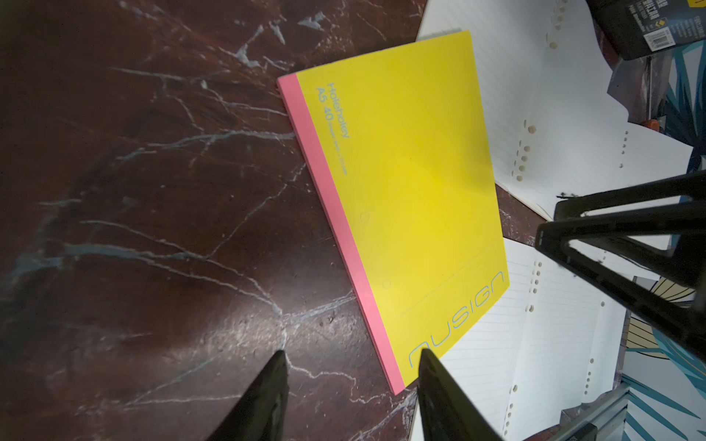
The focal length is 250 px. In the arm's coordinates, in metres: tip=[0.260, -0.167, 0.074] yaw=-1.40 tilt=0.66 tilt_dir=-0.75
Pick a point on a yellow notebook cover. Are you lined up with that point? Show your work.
Yellow notebook cover: pixel (386, 111)
Going straight down, the gripper lands at: (299, 303)
Gap right in the picture: about 0.056 m
Gap up in the picture: about 0.109 m
Picture right, in the arm's axes = (cos(yaw), sin(yaw)) = (cos(-1.40), sin(-1.40)) = (0.170, -0.985)
Picture up, in the arm's axes = (-sin(yaw), cos(yaw)) = (0.985, 0.170)
Move = gap right * picture right + gap up * picture up = 0.056 * (0.170, -0.985) + 0.109 * (0.985, 0.170) = (0.117, -0.037) m
Target = tip + move = (0.260, -0.167) + (0.117, -0.037) = (0.377, -0.204) m
Length of the move = sqrt(0.117^2 + (-0.037)^2) = 0.123 m
Lined up (within 0.02 m)? 0.123 >= 0.02, so no
